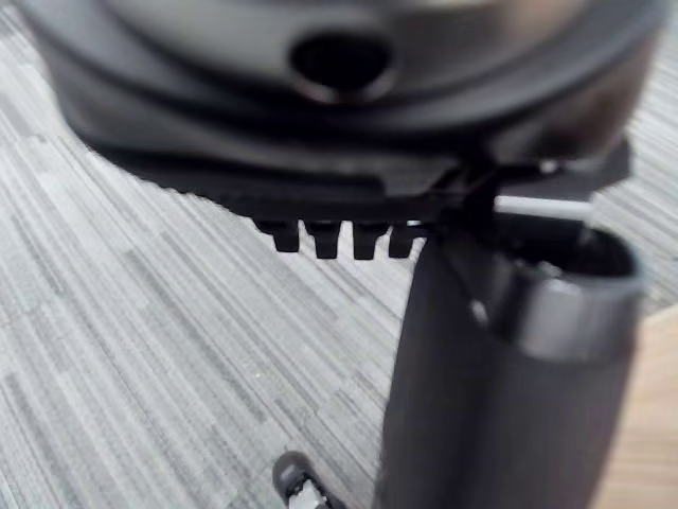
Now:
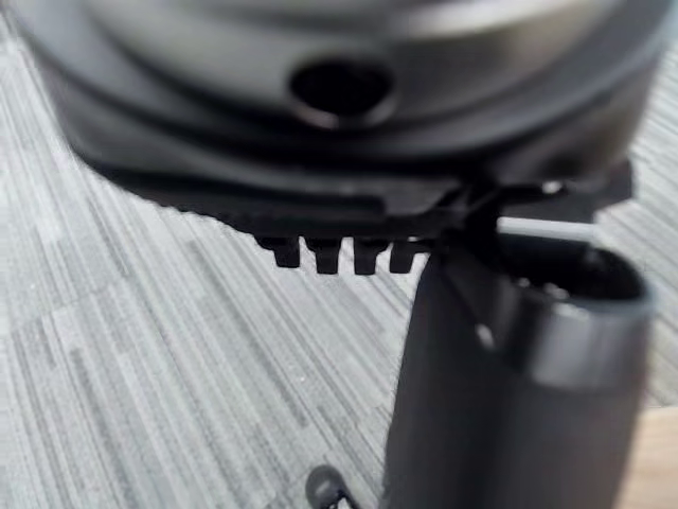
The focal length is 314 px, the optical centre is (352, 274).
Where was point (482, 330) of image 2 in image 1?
on the gripper
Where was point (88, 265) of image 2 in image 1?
[18, 286]
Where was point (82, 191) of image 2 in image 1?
[7, 210]
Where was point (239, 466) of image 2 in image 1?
[198, 469]
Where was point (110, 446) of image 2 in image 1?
[57, 469]
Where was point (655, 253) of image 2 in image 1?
hidden
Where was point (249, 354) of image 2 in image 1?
[200, 358]
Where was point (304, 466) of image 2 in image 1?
[265, 460]
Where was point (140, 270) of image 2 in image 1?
[75, 286]
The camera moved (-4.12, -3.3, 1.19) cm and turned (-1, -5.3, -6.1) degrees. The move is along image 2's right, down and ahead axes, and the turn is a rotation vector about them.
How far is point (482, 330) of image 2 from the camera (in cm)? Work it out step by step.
Same point in image 1: it moves with the camera, so can't triangulate
Depth by eye ≈ 5.0 cm
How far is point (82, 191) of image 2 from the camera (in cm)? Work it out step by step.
Same point in image 1: (7, 210)
Lens distortion: too large to triangulate
Depth by eye ≈ 66.3 cm
